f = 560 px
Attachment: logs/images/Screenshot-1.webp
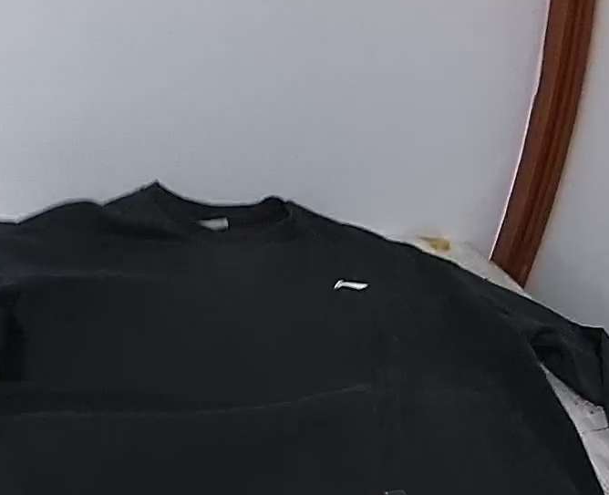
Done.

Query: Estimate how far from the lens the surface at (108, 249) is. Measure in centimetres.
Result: 56.5 cm
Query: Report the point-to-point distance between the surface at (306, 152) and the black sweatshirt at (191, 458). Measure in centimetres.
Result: 47.5 cm
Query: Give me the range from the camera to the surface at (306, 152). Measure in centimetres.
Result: 73.4 cm
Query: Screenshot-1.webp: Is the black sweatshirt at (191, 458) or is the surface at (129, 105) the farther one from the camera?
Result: The surface at (129, 105)
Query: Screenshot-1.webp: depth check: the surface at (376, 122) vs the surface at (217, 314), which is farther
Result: The surface at (376, 122)
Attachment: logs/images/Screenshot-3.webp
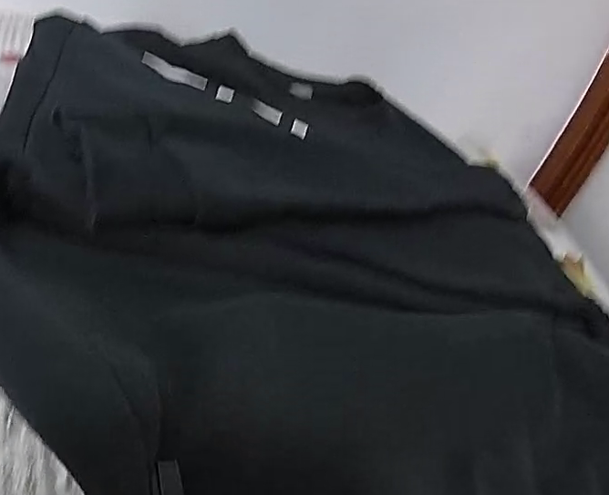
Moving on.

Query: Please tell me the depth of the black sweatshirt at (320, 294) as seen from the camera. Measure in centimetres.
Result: 22.4 cm
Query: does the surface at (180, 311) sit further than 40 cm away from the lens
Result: Nope
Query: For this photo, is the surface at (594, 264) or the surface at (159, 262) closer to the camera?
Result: The surface at (159, 262)
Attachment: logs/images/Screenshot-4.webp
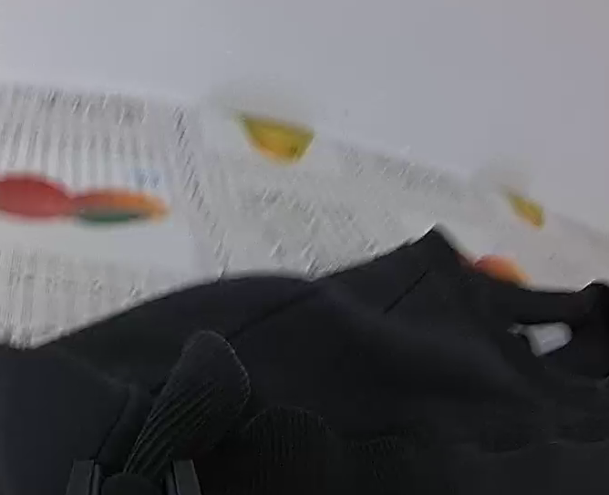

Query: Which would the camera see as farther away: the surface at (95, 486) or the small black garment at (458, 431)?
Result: The small black garment at (458, 431)
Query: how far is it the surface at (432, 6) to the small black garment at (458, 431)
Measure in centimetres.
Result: 29.3 cm
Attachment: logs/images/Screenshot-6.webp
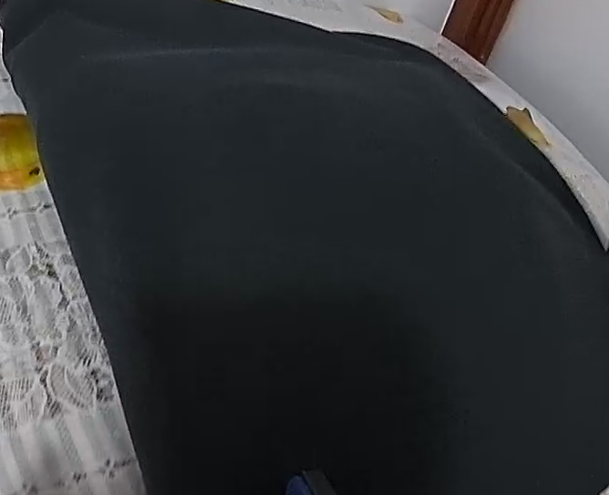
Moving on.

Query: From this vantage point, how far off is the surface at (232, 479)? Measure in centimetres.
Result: 11.7 cm
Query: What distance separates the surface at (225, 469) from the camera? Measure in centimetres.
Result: 11.8 cm
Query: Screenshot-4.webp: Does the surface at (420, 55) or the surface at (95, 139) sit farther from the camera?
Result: The surface at (420, 55)
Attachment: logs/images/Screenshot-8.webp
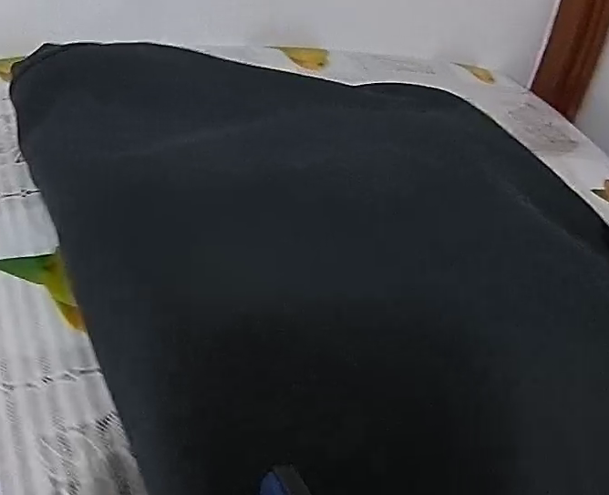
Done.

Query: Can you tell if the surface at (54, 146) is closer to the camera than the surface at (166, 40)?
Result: Yep
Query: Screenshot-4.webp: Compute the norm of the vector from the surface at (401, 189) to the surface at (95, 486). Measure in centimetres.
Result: 31.2 cm
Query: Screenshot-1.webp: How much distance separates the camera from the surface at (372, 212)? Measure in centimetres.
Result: 81.9 cm
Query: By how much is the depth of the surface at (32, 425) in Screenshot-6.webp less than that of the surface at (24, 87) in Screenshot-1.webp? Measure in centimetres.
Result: 39.6 cm
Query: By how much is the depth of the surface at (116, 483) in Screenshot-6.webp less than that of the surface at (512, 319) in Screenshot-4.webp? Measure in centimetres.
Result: 11.8 cm
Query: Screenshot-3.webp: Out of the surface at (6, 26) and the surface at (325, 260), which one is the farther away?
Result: The surface at (6, 26)
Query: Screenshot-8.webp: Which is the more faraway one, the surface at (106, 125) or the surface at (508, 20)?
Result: The surface at (508, 20)
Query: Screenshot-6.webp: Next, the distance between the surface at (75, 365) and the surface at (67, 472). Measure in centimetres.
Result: 4.0 cm
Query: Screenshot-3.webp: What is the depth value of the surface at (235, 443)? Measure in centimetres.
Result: 15.5 cm
